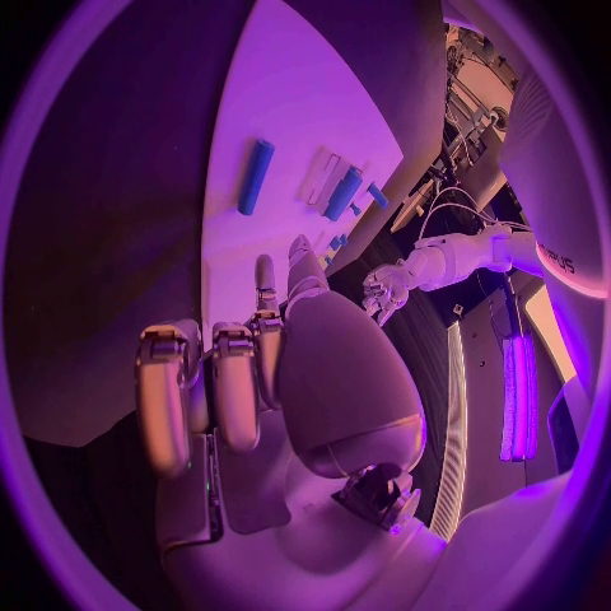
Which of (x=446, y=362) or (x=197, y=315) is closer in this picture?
(x=197, y=315)

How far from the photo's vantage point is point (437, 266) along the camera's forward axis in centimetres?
33.0

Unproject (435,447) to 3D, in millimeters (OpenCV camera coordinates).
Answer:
(1337, 1130, 1156)

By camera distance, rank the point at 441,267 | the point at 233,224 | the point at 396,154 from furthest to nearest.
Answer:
the point at 441,267 > the point at 396,154 > the point at 233,224

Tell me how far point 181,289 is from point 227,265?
0.180ft

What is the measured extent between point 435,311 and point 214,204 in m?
3.407

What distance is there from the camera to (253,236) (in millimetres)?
178

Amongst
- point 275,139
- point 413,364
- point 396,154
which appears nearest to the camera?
point 275,139

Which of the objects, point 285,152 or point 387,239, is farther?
point 387,239

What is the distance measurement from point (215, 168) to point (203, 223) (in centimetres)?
4.0

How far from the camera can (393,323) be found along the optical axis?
149.6 centimetres

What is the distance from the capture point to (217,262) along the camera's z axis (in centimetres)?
16.5

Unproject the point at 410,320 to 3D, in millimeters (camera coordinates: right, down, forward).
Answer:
(1255, 137, 1731)

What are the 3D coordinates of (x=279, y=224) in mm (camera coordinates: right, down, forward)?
(-26, -78, 196)

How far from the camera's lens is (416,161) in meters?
0.363

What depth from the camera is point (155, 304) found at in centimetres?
13.6

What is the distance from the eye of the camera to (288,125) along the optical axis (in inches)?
4.11

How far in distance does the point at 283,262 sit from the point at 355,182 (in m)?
0.152

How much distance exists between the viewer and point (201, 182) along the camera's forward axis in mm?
98

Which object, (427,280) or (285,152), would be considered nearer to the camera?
(285,152)

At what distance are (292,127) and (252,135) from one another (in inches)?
1.38

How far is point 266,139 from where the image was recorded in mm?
104

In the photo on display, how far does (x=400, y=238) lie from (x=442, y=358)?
5.117ft
